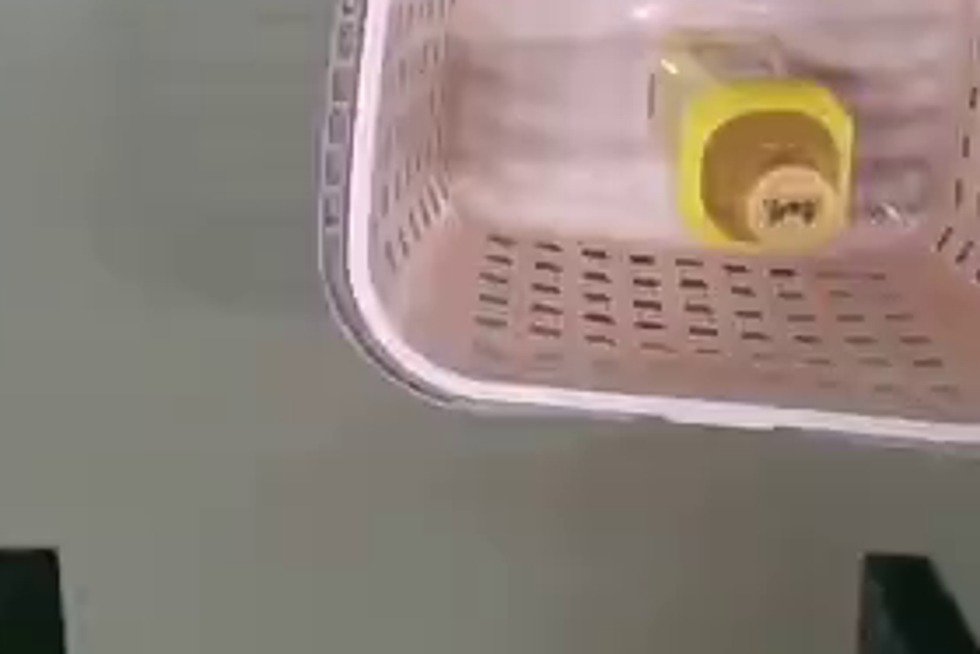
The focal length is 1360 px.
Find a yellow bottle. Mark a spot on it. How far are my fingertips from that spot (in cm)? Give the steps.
Where the fingertips would meet: pixel (469, 575), depth ≈ 15.6 cm
Yellow bottle: pixel (757, 141), depth ≈ 45.3 cm
Forward = object depth - fingertip depth = 45.3 - 15.6 = 29.7 cm
Right of the fingertips ≈ 8.0 cm
Down from the fingertips ≈ -4.8 cm
Distance = √(forward² + right² + down²) = √(29.7² + 8.0² + (-4.8)²) = 31.1 cm
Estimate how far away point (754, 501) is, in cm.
68.5
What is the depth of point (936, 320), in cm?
58.2
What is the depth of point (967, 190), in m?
0.615
